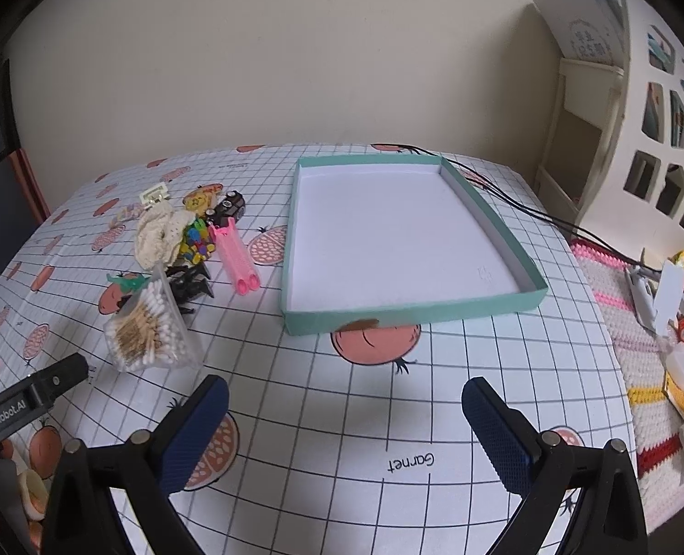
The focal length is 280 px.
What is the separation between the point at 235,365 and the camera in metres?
0.20

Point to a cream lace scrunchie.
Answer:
(159, 234)

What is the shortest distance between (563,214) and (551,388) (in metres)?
0.37

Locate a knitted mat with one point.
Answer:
(621,302)

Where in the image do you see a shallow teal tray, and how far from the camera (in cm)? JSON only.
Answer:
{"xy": [410, 314], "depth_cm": 20.6}

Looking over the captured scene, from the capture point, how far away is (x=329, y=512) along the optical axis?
124mm

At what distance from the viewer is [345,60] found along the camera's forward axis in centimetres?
42.9

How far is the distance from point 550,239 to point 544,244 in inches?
0.94

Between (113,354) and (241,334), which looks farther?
(241,334)

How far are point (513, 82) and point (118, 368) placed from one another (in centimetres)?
71.3

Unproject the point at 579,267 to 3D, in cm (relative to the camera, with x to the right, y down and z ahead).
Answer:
(30.3, -1.9, 26.7)

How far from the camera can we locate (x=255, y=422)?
0.17 meters

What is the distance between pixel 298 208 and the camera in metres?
0.34

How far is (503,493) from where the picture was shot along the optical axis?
119 mm

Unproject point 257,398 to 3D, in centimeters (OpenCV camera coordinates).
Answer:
(-6.0, 8.5, 18.0)

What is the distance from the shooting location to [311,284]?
0.25 m

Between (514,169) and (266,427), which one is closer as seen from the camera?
(266,427)

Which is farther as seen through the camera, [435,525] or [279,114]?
[279,114]

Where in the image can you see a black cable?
[520,205]

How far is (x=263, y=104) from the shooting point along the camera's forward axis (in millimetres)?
507

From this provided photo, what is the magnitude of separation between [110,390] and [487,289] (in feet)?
1.19
